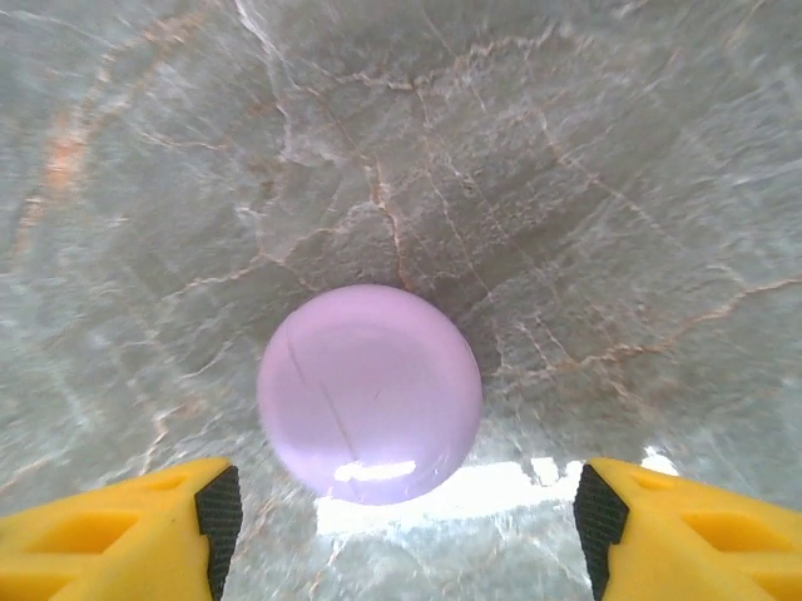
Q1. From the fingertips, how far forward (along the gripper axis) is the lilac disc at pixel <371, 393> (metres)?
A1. Approx. 0.014 metres.

